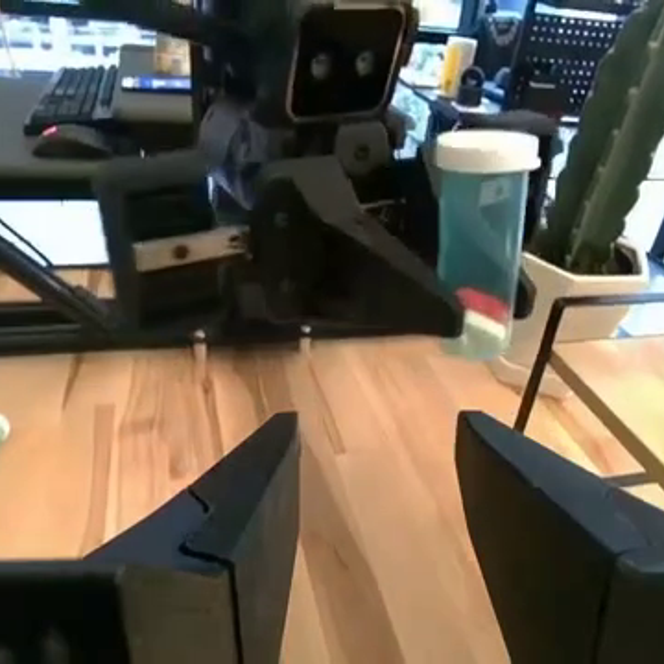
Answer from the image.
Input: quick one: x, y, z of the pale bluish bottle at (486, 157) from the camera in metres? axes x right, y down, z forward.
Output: (0.040, -0.045, 0.154)
